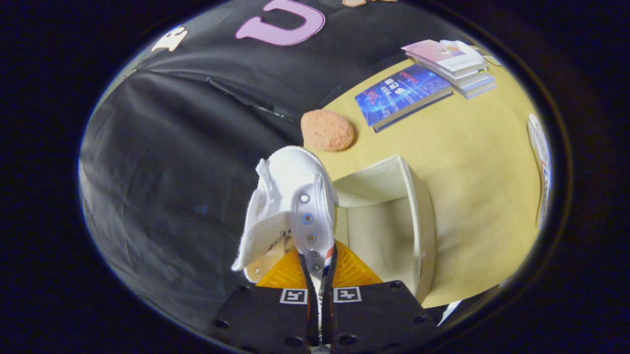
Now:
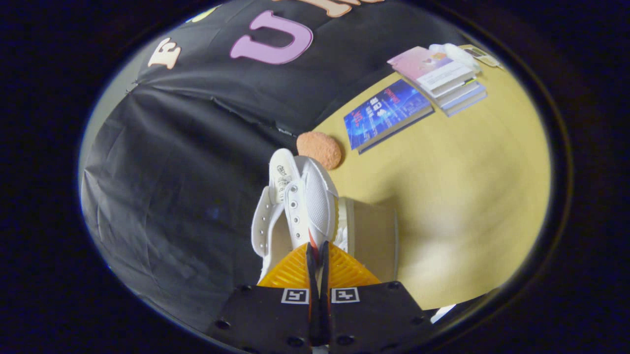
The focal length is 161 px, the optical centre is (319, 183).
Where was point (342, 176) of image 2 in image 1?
[356, 156]
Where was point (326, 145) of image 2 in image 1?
[338, 122]
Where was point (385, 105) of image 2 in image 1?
[403, 84]
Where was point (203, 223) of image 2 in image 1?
[187, 216]
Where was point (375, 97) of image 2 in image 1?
[389, 78]
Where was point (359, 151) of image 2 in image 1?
[376, 129]
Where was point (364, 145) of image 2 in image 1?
[382, 122]
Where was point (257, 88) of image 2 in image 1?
[258, 68]
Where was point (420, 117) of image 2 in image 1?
[443, 96]
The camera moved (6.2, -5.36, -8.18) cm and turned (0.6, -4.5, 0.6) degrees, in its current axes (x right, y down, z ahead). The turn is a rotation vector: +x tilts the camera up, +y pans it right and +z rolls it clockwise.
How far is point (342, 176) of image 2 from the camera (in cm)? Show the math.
Same point in image 1: (356, 156)
Lens distortion: small
Corrected for the turn = (356, 156) rotated by (-0.6, 4.5, -0.6) degrees = (369, 157)
Shift in x = 369 − 342 = 27 px
Pixels from centre = 369 − 319 = 50 px
Depth = (focal length × move right − pixels from centre × move ahead) / shift = (161 × 6.2 − 50 × (-8.18)) / 27 = (998.2 − (-409)) / 27 = 1407.2 / 27 = 52.1 cm
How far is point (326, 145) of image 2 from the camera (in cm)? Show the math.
Same point in image 1: (338, 122)
Lens distortion: too large to triangulate
Depth ≈ 49.3 cm
